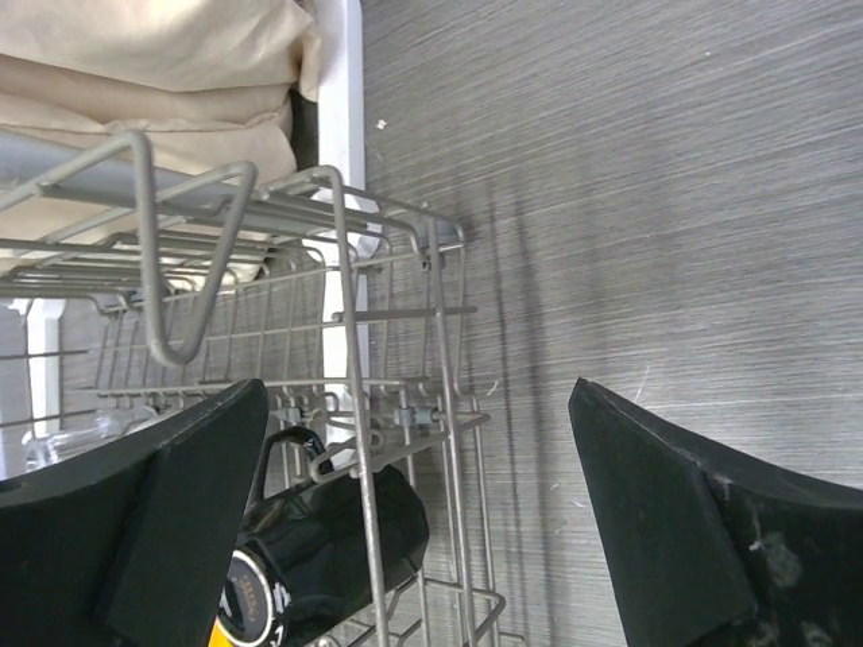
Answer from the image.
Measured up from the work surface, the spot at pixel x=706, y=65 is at 0 inches.
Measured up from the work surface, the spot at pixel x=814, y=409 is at 0 inches.
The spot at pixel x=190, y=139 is 5 inches above the work surface.
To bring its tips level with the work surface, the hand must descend 8 inches.
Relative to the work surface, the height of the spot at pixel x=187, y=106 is 5 inches.
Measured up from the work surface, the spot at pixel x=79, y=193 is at 8 inches.
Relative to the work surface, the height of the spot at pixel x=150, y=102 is 6 inches.
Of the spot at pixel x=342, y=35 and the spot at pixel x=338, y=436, the spot at pixel x=342, y=35 is lower.
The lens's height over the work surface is 13 inches.
